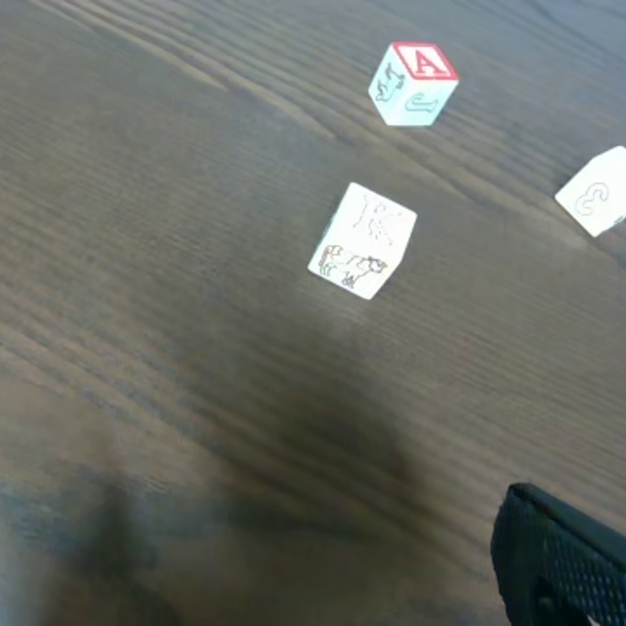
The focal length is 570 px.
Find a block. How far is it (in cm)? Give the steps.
Pixel: (364, 240)
Edges: (343, 285), (386, 198)
Span in the image = sqrt((386 - 343)^2 + (285 - 198)^2) = 97 px
Physical span ≈ 3.9 cm
Depth = focal length * physical span / span in the image = 570 * 3.9 / 97 = 22.9 cm
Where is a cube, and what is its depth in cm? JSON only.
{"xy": [616, 183], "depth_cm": 27.9}
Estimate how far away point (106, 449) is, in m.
0.186
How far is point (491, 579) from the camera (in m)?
0.193
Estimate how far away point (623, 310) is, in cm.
27.4
